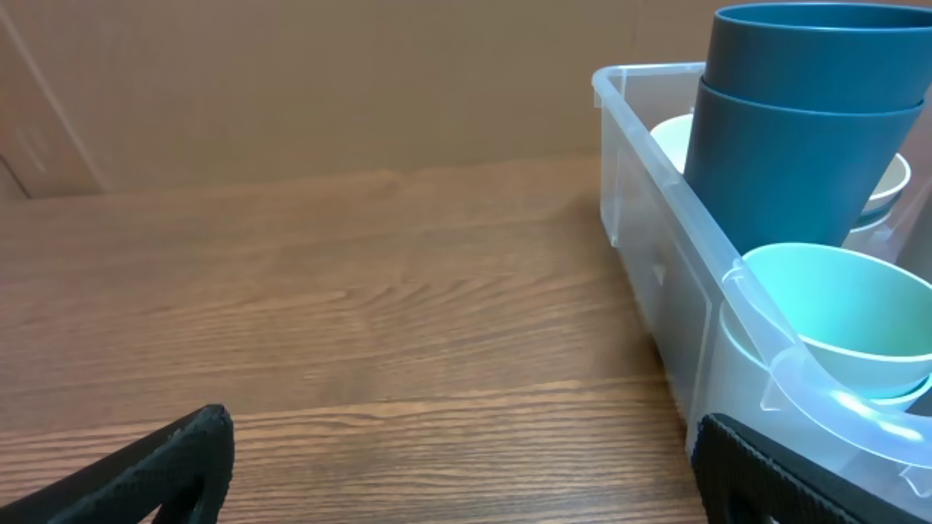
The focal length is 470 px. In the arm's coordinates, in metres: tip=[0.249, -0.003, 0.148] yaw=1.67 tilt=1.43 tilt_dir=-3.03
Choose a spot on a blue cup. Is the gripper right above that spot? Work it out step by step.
Blue cup: at (784, 169)
Spot straight below the gripper: below the picture
Offset right in the picture: about 0.140 m
Offset up in the picture: about 0.136 m
Picture right, in the arm's axes = (cos(yaw), sin(yaw)) = (cos(1.67), sin(1.67)) = (-0.099, 0.995)
Picture up, in the arm's axes = (-sin(yaw), cos(yaw)) = (-0.995, -0.099)
Move = offset right * picture right + offset up * picture up = 0.140 * (-0.099, 0.995) + 0.136 * (-0.995, -0.099) = (-0.149, 0.126) m
Target = tip + move = (0.249, -0.003) + (-0.149, 0.126) = (0.100, 0.123) m
Distance to move = sqrt((-0.149)^2 + 0.126^2) = 0.195 m
Lined up (within 0.02 m)? 0.195 >= 0.02, so no
